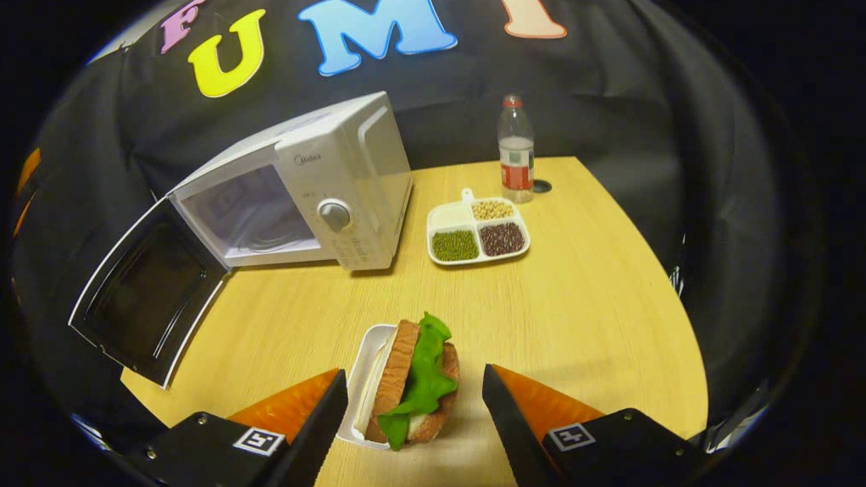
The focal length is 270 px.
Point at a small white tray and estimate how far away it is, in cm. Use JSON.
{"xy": [452, 215], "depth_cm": 46.4}
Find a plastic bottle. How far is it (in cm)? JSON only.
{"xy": [516, 130], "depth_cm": 36.8}
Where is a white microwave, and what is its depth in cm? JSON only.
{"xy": [297, 196], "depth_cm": 31.5}
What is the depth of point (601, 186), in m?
0.441
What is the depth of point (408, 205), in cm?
55.8
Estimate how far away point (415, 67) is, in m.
0.494
